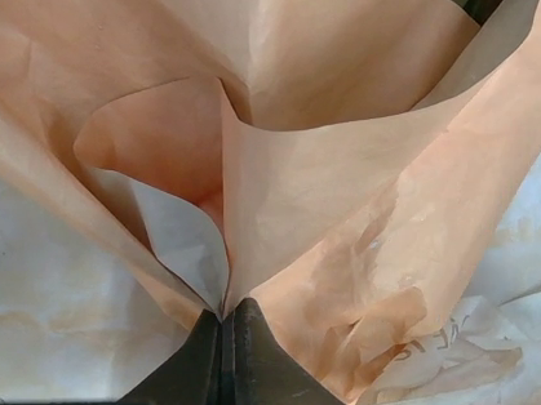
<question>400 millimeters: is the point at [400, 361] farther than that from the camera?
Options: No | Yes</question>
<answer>No</answer>
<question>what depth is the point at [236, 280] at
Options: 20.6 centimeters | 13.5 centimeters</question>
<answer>13.5 centimeters</answer>
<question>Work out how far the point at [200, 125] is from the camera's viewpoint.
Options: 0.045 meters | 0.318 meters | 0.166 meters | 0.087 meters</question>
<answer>0.166 meters</answer>
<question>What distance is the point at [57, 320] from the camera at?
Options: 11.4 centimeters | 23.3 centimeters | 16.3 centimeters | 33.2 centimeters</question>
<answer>16.3 centimeters</answer>
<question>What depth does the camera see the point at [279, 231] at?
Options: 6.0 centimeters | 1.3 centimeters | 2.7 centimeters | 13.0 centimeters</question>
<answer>13.0 centimeters</answer>
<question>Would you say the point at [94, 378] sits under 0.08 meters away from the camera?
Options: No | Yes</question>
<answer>No</answer>
